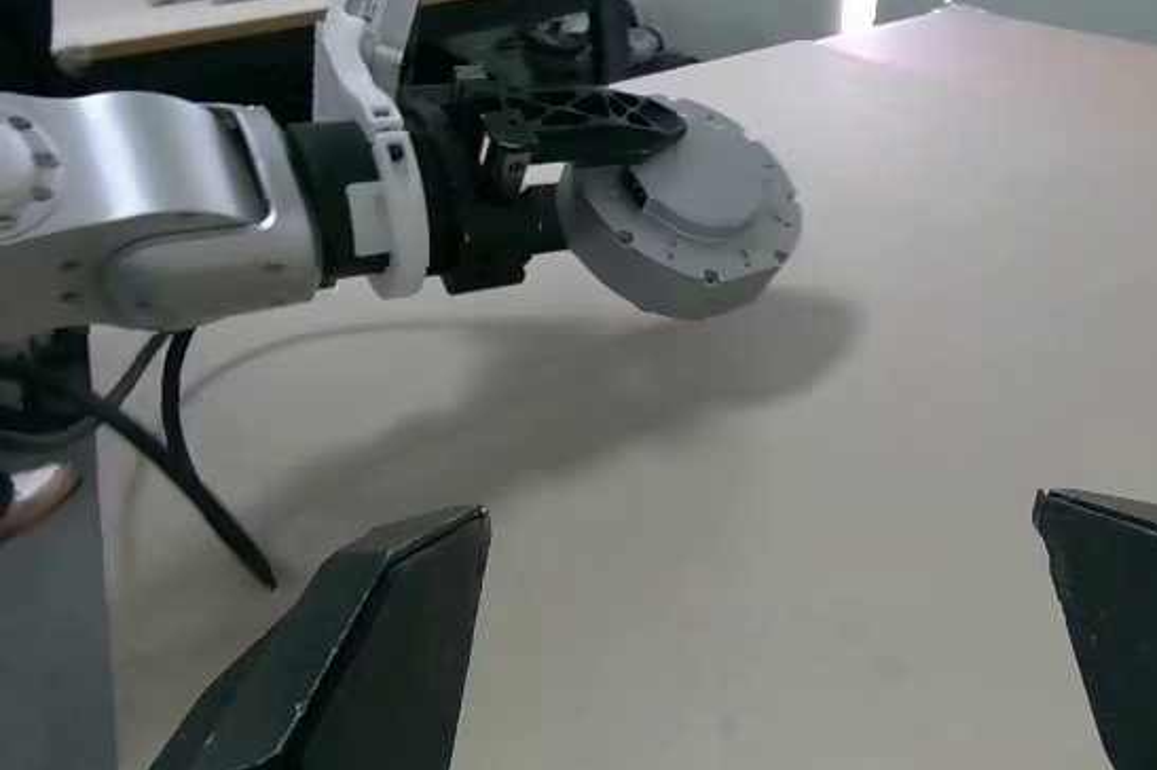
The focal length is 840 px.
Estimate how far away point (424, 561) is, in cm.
8.0
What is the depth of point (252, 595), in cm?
25.2
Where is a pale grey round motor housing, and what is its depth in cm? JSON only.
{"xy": [688, 233], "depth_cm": 28.5}
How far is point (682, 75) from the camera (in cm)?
71.0
